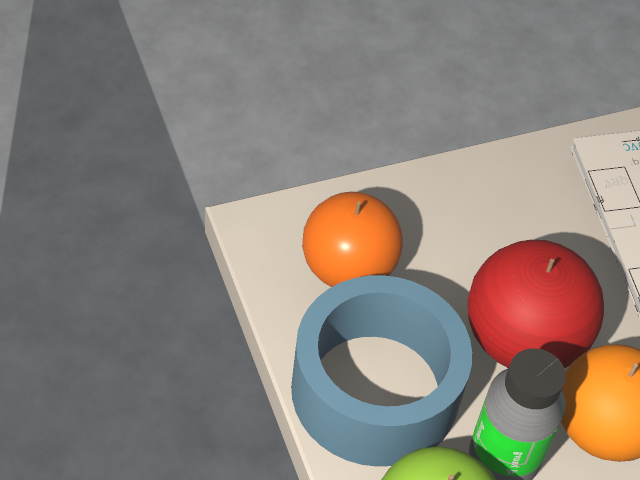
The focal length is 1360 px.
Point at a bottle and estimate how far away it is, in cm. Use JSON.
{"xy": [520, 416], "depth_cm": 72.1}
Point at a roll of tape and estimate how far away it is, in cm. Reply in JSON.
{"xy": [391, 320], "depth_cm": 81.5}
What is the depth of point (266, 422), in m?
1.691
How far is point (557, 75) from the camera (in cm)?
209.0
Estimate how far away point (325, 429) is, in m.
0.767
